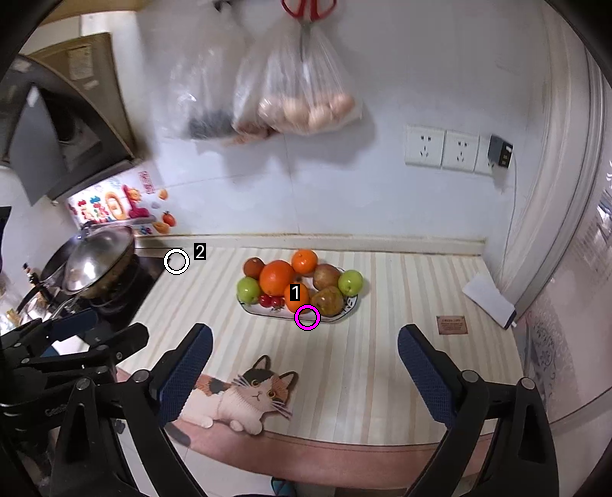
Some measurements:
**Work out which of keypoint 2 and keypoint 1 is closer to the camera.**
Looks like keypoint 1.

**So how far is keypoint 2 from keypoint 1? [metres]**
approx 0.494 m

